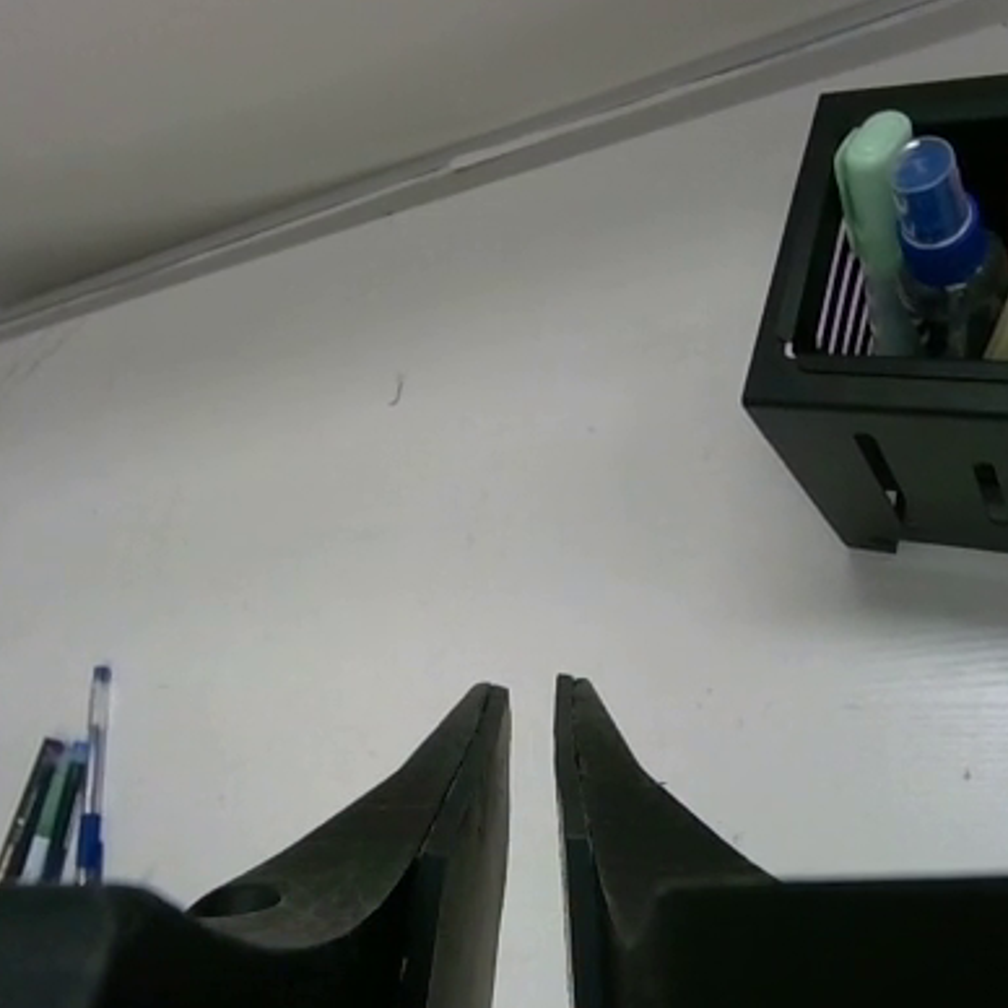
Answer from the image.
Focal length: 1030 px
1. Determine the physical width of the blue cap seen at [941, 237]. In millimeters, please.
Probably around 20mm.
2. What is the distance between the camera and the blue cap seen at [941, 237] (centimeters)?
The camera is 27.5cm from the blue cap seen at [941, 237].
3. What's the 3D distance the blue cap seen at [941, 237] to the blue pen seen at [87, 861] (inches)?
It's about 19.9in.
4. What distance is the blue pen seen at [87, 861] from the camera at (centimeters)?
It's roughly 53.9cm from the lens.
